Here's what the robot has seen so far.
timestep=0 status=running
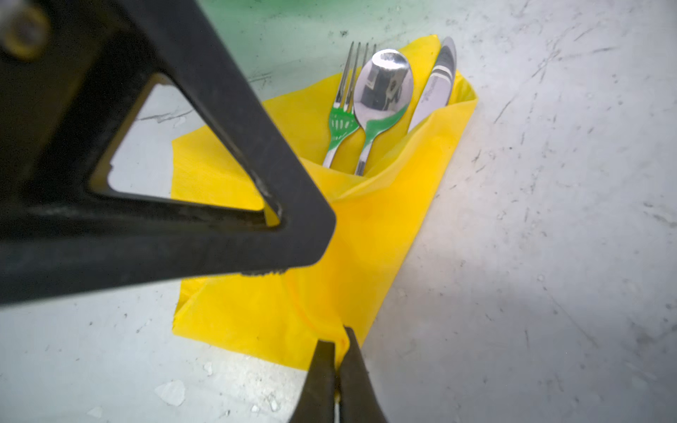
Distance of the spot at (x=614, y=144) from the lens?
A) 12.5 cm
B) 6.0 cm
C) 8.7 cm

A) 12.5 cm

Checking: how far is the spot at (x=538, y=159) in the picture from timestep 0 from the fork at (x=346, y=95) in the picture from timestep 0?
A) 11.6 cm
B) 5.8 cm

A) 11.6 cm

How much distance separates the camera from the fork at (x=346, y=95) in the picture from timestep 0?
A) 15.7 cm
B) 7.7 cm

A) 15.7 cm

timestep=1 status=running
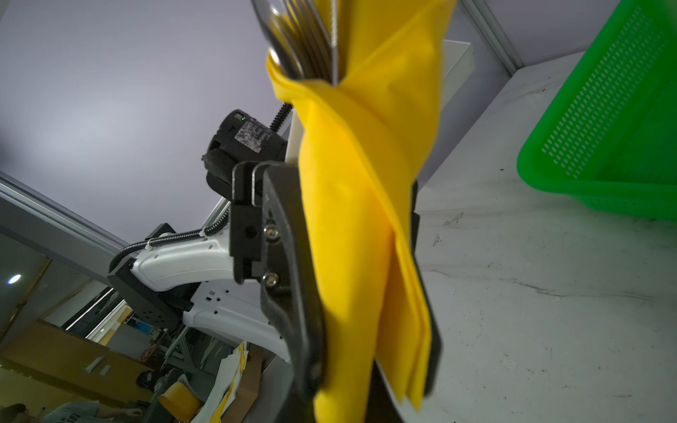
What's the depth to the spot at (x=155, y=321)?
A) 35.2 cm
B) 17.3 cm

A) 35.2 cm

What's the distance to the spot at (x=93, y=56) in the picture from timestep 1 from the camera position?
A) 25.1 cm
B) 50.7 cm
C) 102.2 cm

B) 50.7 cm

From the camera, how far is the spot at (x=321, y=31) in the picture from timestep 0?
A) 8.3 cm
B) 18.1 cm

B) 18.1 cm

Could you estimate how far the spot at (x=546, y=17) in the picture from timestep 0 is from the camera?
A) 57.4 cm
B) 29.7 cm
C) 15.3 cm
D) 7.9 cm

C) 15.3 cm

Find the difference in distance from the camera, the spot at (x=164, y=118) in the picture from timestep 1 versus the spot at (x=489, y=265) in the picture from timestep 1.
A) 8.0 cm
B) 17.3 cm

B) 17.3 cm

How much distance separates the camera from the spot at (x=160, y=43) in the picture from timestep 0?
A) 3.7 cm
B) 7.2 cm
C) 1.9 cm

A) 3.7 cm

